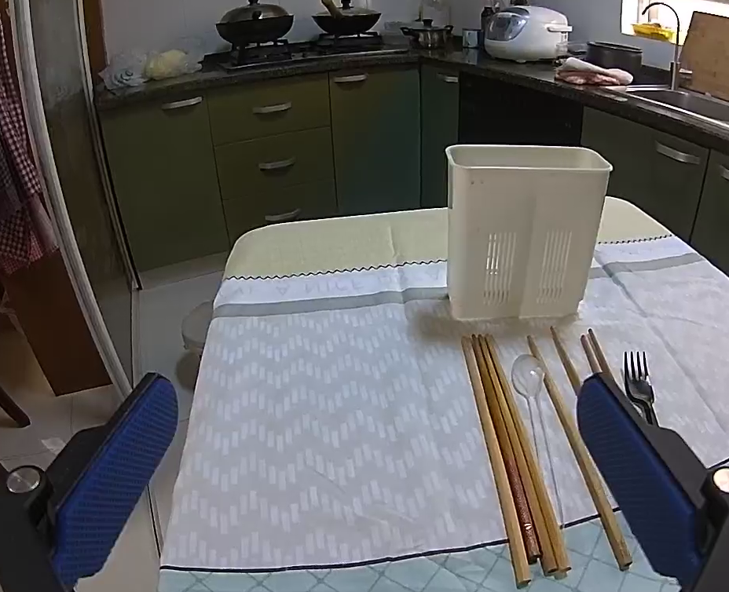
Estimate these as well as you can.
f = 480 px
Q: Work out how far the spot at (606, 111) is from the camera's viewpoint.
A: 3.5 ft
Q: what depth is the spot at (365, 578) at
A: 0.8 ft
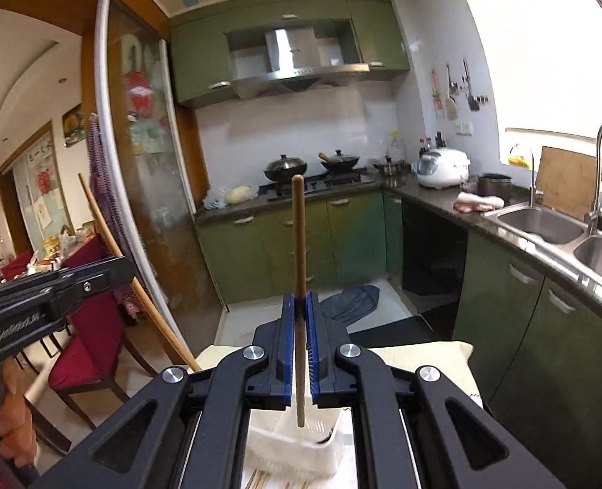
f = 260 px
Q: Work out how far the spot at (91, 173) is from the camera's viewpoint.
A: 3.0 ft
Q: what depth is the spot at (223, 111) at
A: 6.1 ft
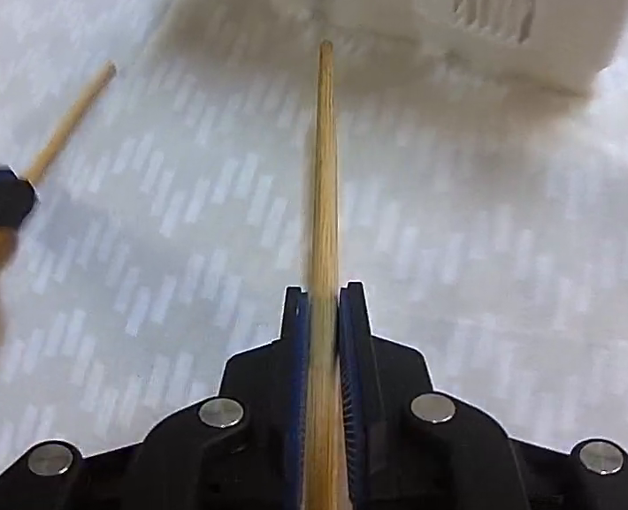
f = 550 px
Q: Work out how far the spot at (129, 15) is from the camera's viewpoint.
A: 0.7 ft
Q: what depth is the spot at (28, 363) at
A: 0.6 ft
